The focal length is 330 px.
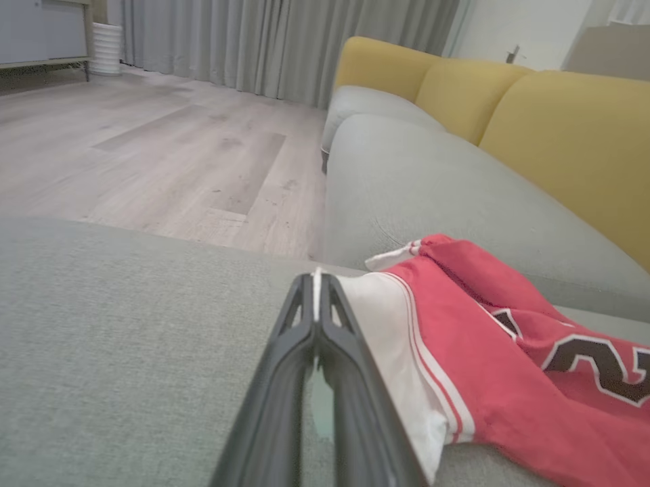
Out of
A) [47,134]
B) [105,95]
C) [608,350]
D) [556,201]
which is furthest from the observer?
[105,95]

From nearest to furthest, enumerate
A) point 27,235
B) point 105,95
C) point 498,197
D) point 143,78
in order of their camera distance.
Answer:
point 27,235, point 498,197, point 105,95, point 143,78

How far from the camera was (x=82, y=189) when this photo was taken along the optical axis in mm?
1035

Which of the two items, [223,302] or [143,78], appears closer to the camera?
[223,302]

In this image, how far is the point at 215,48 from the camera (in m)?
3.113

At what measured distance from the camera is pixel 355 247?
0.542m

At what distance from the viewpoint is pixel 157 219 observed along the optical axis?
0.986 metres

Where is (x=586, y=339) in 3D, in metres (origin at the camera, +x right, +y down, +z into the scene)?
(0.154, 0.056, 0.192)

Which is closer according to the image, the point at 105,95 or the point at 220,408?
the point at 220,408

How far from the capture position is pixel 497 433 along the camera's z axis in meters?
0.171

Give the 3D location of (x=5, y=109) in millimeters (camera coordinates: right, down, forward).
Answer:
(-1522, -645, 1485)

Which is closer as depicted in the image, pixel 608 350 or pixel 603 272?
pixel 608 350

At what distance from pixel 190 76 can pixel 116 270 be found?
11.769ft

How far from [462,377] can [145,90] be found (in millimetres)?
2877

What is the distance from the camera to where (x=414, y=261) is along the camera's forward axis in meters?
0.258

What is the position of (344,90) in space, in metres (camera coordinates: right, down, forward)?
(0.119, -0.967, 2.132)

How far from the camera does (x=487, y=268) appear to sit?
9.11 inches

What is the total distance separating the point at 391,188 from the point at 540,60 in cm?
159.9

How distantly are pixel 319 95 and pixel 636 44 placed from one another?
2.579 meters

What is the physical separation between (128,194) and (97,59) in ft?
6.964

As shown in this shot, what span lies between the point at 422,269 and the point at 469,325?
55 mm

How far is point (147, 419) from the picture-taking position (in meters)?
0.151

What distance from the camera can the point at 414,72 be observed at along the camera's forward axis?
2400 mm
